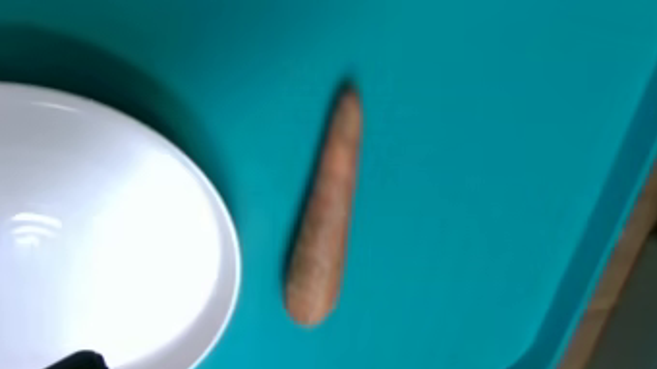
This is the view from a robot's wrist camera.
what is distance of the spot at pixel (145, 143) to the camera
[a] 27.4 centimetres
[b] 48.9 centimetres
a
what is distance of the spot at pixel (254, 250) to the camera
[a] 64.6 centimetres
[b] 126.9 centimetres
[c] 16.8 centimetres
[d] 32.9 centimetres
d
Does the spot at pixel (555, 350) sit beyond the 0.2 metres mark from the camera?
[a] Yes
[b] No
a
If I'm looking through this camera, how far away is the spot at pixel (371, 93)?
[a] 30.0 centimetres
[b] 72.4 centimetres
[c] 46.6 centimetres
a
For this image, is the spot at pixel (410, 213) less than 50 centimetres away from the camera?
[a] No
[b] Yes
b
